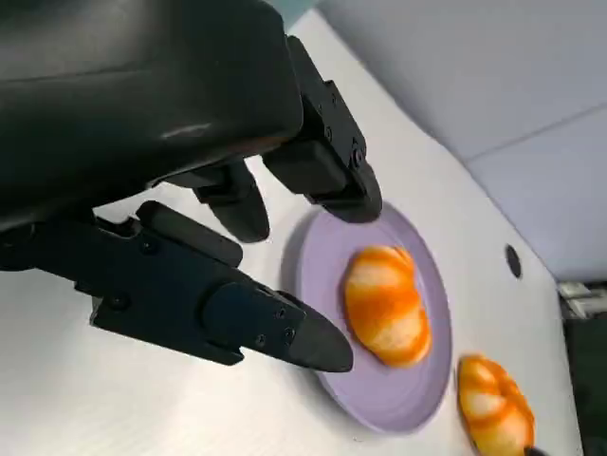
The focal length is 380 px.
1. Relative to the camera, is point column 73, row 401 farther off than point column 521, row 185?
nope
2. Okay, point column 63, row 325 versus point column 311, row 299: which one's closer to the camera?
point column 63, row 325
3. Work out how far point column 545, row 213 is from the camera's viewpoint. Measure in centimeters. Just the number.
60.3
4. Guess how far point column 490, row 66 is from the lens. Measure in centimeters. Just the number.
43.9
